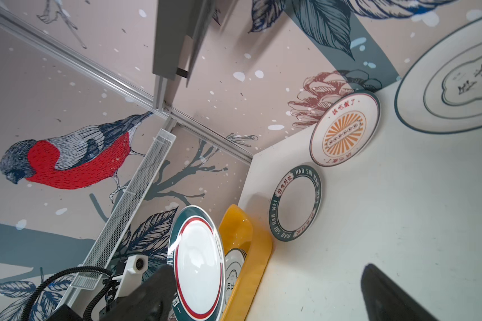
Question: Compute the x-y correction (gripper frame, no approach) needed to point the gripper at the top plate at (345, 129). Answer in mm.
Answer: 178 mm right, 36 mm down

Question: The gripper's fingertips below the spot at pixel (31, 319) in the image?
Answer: no

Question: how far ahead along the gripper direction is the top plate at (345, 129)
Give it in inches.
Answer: about 13.9 in

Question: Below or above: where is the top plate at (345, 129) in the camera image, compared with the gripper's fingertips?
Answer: above

